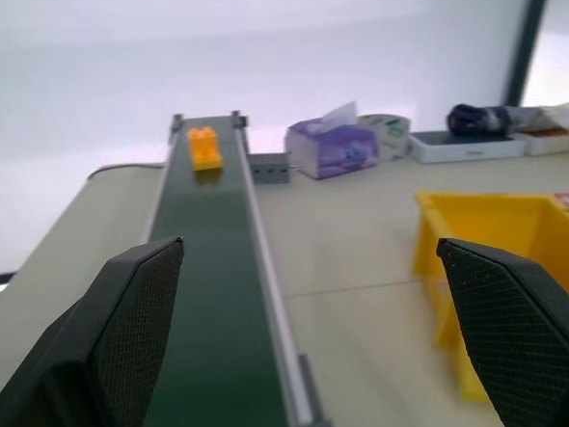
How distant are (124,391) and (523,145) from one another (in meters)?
0.752

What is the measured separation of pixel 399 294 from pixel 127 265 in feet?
0.999

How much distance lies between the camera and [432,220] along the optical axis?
30.2cm

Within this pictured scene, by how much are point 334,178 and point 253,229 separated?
306 millimetres

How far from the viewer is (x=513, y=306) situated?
7.3cm

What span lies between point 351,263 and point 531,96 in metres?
0.697

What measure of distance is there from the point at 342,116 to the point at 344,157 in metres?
0.072

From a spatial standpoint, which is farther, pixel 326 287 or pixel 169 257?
pixel 326 287

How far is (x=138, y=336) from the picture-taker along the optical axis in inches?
2.78

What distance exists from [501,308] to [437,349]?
0.231 meters

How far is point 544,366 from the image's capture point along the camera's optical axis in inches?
2.53

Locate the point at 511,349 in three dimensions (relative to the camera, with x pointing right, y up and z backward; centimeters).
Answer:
(4.4, -2.6, -7.3)

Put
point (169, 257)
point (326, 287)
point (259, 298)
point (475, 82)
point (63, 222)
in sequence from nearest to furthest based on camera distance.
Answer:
point (169, 257)
point (259, 298)
point (326, 287)
point (63, 222)
point (475, 82)

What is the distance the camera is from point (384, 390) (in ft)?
0.820

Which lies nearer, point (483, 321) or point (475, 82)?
point (483, 321)

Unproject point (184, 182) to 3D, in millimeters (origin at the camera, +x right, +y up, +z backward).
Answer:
(-104, 32, -398)

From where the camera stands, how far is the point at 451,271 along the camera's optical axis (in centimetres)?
10.0

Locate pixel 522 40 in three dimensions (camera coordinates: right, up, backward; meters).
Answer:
(0.483, 0.354, -0.779)

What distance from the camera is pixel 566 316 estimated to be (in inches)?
2.50

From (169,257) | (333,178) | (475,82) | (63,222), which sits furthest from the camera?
(475,82)

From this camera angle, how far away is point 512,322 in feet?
0.239

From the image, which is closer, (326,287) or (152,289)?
(152,289)

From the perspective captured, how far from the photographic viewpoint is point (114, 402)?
6.1 cm
